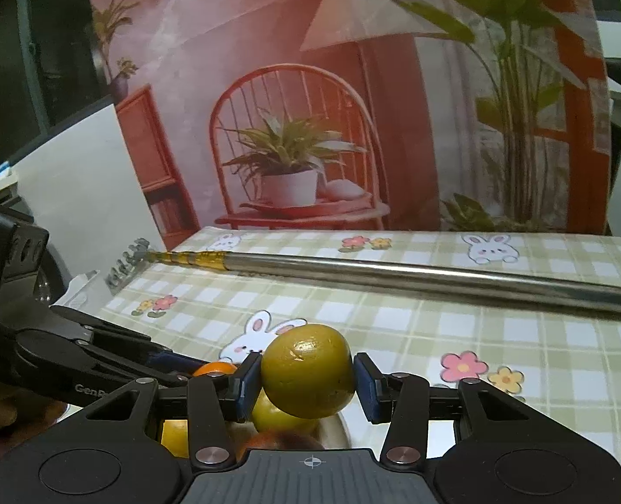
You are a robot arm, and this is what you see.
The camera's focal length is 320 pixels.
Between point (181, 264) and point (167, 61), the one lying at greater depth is point (167, 61).
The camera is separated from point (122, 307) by 489 mm.
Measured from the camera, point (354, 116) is 622 mm away.
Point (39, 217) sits 1186 mm from the camera.
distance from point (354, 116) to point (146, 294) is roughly 521 mm
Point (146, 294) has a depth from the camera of 509 mm.
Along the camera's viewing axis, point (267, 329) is 355 mm out.
